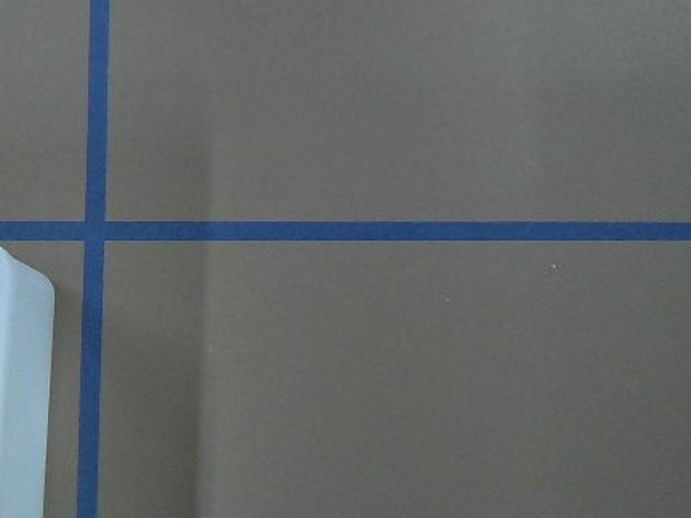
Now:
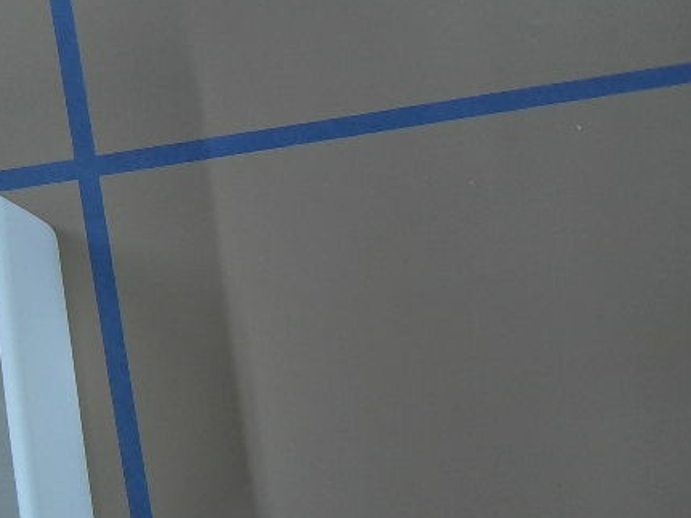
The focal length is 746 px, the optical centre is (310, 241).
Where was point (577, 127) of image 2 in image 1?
[552, 265]
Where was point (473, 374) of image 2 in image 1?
[422, 481]
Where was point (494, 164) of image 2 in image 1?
[471, 287]
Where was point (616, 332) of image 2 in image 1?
[560, 462]
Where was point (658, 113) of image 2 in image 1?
[626, 264]
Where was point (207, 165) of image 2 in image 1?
[206, 246]
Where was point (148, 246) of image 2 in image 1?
[138, 312]
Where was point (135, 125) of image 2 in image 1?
[146, 199]
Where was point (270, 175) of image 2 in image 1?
[262, 265]
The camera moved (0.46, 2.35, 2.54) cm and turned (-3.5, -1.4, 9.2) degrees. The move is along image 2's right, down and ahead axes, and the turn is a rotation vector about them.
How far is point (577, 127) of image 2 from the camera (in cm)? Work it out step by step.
In image 1: (552, 265)
Lens distortion: small
With the camera's turn undone = (552, 265) rotated by (3.5, 1.4, -9.2) degrees = (570, 179)
Shift in y = 179 - 127 = 52 px
Pixels from centre = 179 - 241 = -62 px
Depth = (focal length * move down - pixels from centre * move ahead) / shift = (746 * 2.35 - (-62) * 2.54) / 52 = (1753.1 - (-157.48)) / 52 = 1910.58 / 52 = 36.7 cm
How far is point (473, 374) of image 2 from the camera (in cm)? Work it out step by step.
In image 1: (422, 481)
Lens distortion: small
With the camera's turn undone = (422, 481) rotated by (3.5, 1.4, -9.2) degrees = (472, 411)
Shift in y = 411 - 374 = 37 px
Pixels from centre = 411 - 241 = 170 px
Depth = (focal length * move down - pixels from centre * move ahead) / shift = (746 * 2.35 - 170 * 2.54) / 37 = (1753.1 - 431.8) / 37 = 1321.3 / 37 = 35.7 cm
